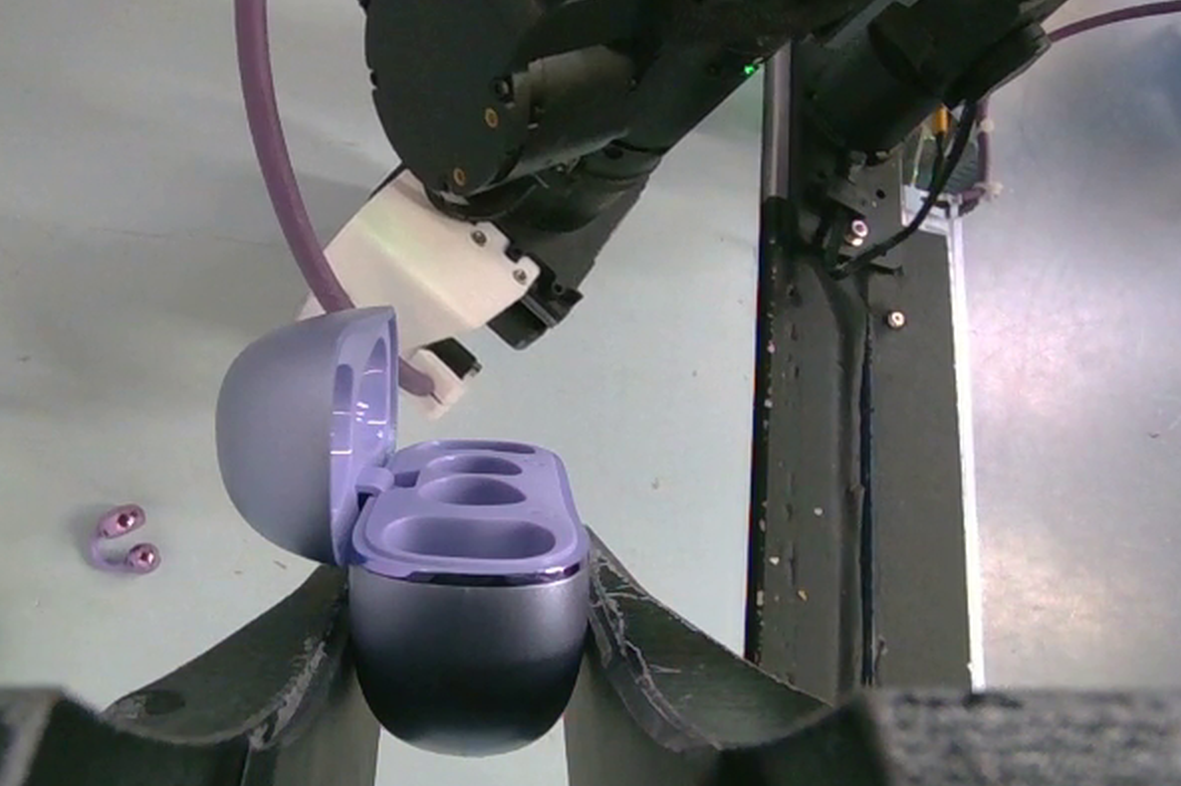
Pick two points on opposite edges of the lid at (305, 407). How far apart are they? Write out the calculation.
True size ≈ 2.7 cm
Edge pixels: (301, 555), (309, 318)
Apparent size = √((309 − 301)² + (555 − 318)²) = 237 px
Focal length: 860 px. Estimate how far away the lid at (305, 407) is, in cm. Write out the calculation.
Distance from the camera = focal length × true size ÷ apparent size = 860 × 2.7 ÷ 237 = 9.8 cm
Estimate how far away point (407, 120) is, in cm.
22.1
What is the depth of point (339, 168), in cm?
43.1
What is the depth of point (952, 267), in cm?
51.0
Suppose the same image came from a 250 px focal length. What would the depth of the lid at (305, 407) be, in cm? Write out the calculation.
Distance from the camera = focal length × true size ÷ apparent size = 250 × 2.7 ÷ 237 = 2.8 cm
